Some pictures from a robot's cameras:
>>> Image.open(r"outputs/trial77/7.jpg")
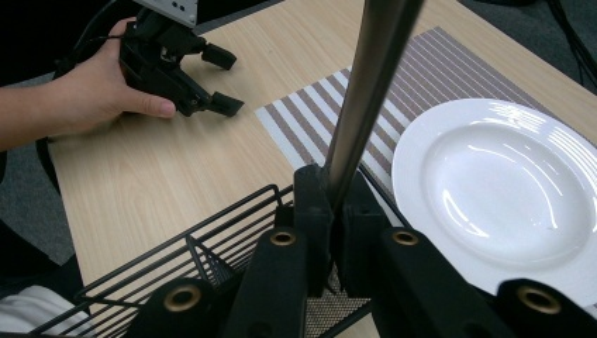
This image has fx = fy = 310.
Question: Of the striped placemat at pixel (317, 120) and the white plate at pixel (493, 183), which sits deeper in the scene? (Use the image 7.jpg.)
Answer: the striped placemat

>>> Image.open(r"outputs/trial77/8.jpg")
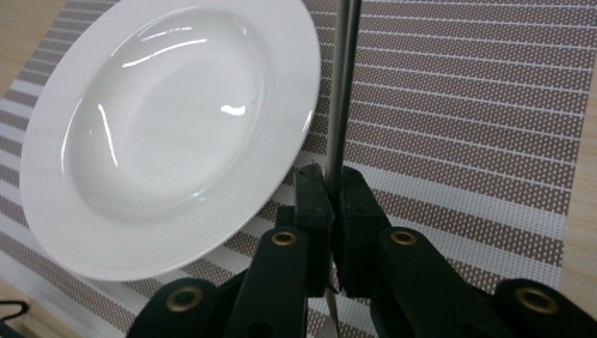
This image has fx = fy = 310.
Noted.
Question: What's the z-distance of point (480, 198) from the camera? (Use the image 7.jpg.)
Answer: 12.1 inches

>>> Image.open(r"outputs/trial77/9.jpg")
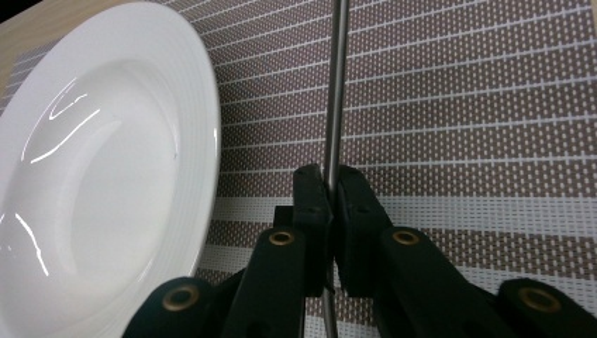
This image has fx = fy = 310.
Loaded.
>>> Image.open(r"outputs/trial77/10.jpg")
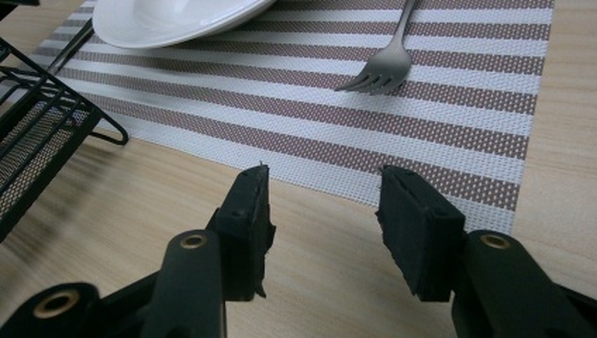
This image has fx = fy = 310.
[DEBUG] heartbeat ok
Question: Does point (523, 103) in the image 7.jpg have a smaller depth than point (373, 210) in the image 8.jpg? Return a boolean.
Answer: false

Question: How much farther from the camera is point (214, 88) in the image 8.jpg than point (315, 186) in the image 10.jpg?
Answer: 2.7 inches

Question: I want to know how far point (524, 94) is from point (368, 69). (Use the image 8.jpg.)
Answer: 3.3 inches

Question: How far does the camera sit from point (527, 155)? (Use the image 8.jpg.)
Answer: 5.8 inches

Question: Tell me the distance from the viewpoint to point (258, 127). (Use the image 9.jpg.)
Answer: 5.9 inches

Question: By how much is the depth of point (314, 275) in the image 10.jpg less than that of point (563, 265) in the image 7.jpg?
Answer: 5.3 inches

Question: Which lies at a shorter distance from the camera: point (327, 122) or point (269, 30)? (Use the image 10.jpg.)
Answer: point (327, 122)

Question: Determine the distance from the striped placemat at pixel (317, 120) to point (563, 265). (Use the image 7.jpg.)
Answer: 10.6 inches

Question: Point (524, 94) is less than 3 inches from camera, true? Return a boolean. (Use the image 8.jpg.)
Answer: false

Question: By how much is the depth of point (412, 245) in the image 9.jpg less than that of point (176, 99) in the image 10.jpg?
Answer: 5.7 inches

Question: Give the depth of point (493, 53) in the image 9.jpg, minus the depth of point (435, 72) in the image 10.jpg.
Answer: -1.7 inches

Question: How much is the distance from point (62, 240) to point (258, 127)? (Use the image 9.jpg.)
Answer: 5.8 inches

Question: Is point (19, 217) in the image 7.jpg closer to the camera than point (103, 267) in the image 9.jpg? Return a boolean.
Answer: false

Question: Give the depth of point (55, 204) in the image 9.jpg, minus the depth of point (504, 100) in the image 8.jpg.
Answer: 1.6 inches

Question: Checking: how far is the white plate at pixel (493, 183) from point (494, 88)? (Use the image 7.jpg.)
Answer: 5.7 inches

